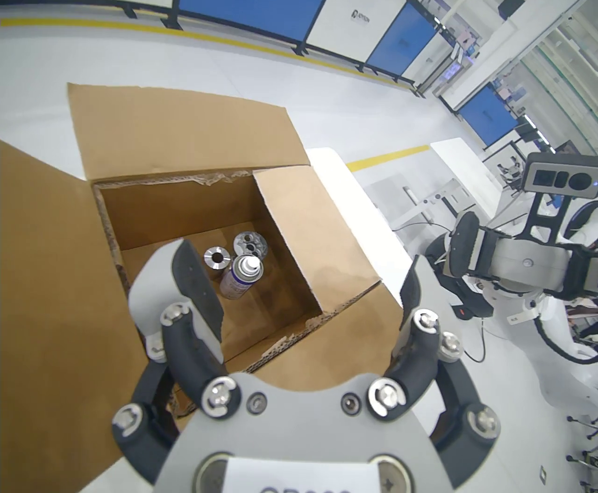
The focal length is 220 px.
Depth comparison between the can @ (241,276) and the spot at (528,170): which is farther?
The more distant is the can @ (241,276).

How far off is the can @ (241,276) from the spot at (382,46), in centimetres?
About 472.9 cm apart.

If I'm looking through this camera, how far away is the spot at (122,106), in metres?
0.241 m from the camera.

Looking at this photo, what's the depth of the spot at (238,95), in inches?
I'd estimate 67.8 in.

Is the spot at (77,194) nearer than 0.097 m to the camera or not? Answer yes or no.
No.

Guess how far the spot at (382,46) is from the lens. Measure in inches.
Its depth is about 134.9 in.

